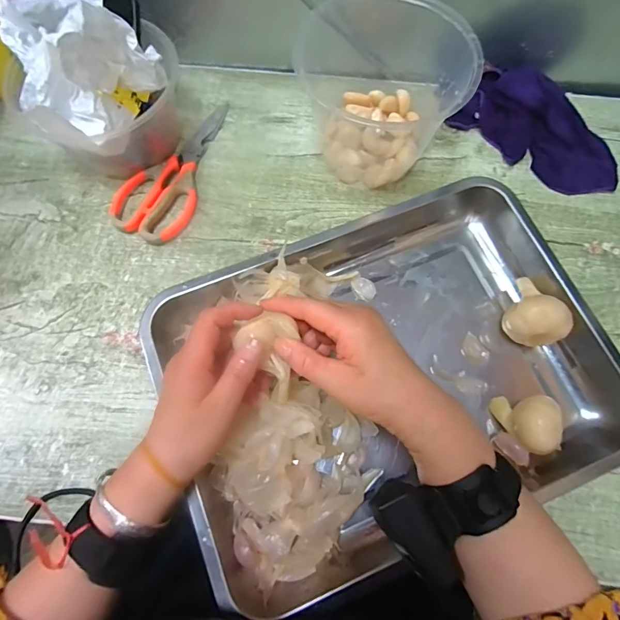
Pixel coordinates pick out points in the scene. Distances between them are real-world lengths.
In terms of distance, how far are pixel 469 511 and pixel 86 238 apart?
1.478 feet

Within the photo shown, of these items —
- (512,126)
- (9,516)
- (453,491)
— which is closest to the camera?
(453,491)

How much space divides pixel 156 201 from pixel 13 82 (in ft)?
0.536

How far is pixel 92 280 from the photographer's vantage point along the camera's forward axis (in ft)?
1.386

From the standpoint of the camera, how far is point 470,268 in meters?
0.432

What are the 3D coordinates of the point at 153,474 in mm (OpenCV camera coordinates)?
(-110, 115, 277)

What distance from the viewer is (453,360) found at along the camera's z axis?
1.305ft

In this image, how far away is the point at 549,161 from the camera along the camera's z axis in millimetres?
467

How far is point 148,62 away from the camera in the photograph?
34.8cm

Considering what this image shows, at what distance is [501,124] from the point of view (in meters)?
0.472

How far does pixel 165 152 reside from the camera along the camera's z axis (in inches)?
18.08

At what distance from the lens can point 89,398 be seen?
38.4 cm

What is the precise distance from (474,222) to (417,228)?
0.062 m

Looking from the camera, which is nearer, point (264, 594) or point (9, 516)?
point (264, 594)

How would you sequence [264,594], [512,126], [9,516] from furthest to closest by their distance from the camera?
[512,126], [9,516], [264,594]

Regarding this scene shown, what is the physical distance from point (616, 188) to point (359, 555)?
0.490 meters

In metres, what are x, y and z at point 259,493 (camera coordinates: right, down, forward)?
(-0.042, 0.153, 0.330)

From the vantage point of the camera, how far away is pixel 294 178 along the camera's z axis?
0.465 m

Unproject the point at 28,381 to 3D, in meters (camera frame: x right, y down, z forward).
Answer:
(-0.277, 0.070, 0.388)

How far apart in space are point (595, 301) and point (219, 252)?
408mm

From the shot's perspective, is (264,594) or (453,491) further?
(264,594)

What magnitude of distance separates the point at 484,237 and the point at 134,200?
39.7 centimetres

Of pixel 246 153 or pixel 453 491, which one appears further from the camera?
pixel 246 153
